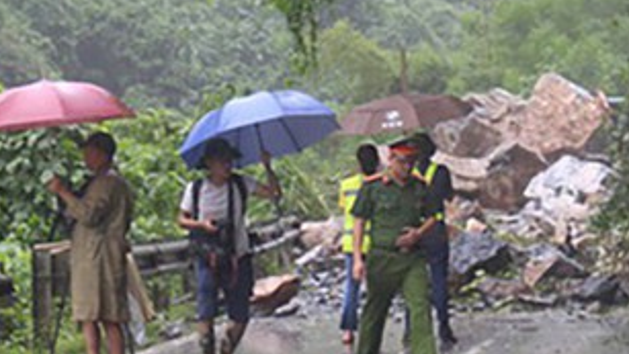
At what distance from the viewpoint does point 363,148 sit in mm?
16764

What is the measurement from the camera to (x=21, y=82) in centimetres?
6490

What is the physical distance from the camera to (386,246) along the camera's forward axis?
15.4m

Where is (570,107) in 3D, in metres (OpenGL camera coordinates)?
(6.37, 1.74, -47.77)

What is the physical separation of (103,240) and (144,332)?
526cm

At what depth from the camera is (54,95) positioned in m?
15.0

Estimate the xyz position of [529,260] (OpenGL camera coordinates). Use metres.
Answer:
(3.05, -1.19, -27.17)

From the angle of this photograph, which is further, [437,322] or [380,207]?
[437,322]

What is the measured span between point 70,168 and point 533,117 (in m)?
26.3

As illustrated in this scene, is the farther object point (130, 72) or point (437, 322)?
point (130, 72)

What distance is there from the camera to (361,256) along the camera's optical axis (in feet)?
53.5

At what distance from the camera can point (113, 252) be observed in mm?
14982

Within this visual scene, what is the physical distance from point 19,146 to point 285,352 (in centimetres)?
641

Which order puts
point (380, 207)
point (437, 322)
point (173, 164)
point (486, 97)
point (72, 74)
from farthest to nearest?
1. point (72, 74)
2. point (486, 97)
3. point (173, 164)
4. point (437, 322)
5. point (380, 207)

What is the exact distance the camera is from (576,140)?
46.7m

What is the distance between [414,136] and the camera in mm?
16584

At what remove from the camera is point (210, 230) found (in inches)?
616

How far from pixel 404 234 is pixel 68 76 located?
5686 centimetres

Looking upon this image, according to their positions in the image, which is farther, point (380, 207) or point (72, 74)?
point (72, 74)

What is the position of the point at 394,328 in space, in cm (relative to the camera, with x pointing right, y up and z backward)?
(89, -170, -2131)

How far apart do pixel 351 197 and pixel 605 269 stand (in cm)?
802

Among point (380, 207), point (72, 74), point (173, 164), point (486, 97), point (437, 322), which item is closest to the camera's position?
point (380, 207)

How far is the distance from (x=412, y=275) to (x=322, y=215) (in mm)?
20169
